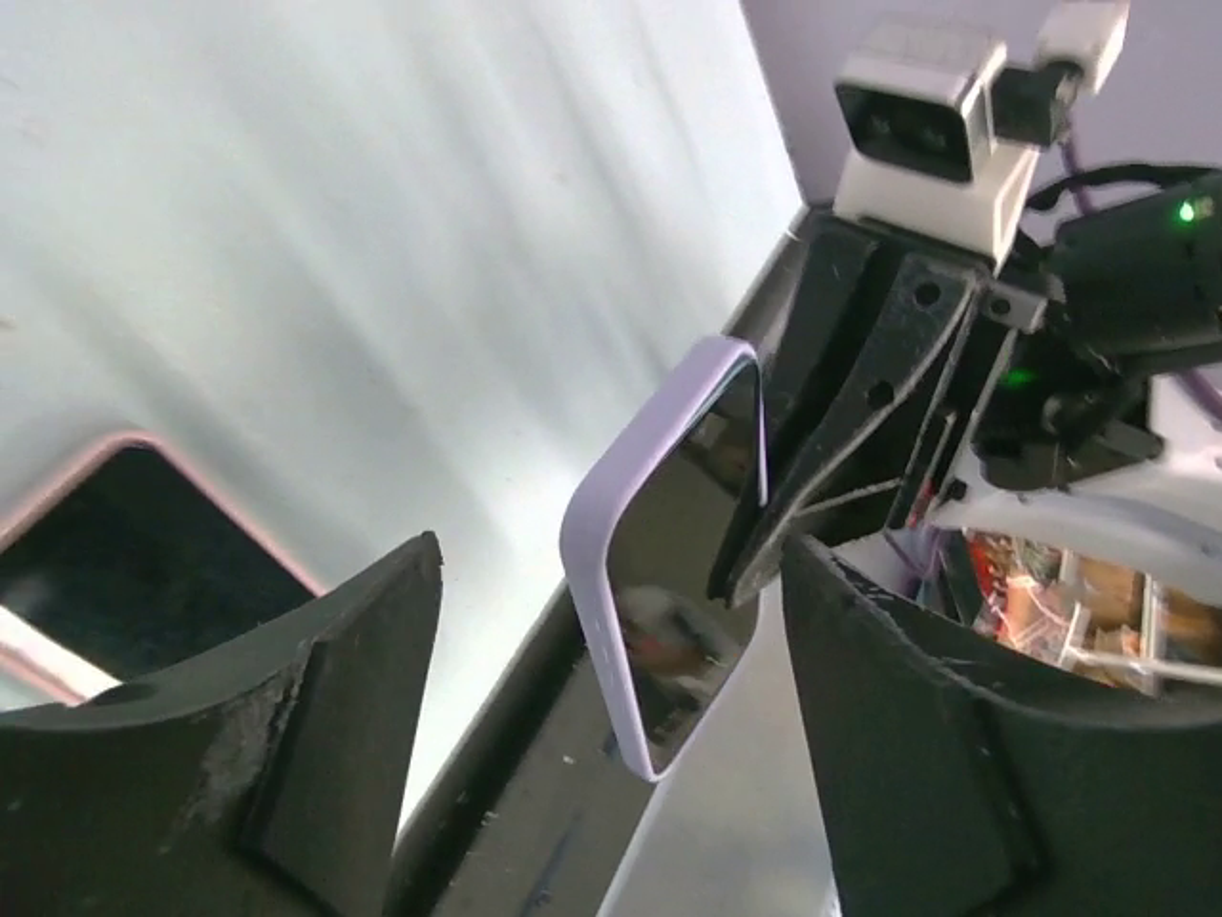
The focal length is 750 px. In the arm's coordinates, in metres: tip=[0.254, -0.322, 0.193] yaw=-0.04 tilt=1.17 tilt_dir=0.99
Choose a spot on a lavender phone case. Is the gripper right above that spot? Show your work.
Lavender phone case: pixel (690, 390)
Spot straight below the gripper: (580, 551)
Error right in the image ≈ 0.028 m
Error up in the image ≈ 0.034 m
Image right, in the arm's axes = (cos(yaw), sin(yaw)) = (cos(-0.04), sin(-0.04)) = (0.999, -0.040)
Image up, in the arm's axes = (-sin(yaw), cos(yaw)) = (0.040, 0.999)
Move = error right × image right + error up × image up = 0.028 × (0.999, -0.040) + 0.034 × (0.040, 0.999) = (0.029, 0.033) m
Target = tip + move = (0.254, -0.322) + (0.029, 0.033) = (0.283, -0.289) m
Length of the move = √(0.029² + 0.033²) = 0.044 m
Lined up (within 0.02 m)? 0.044 ≥ 0.02, so no
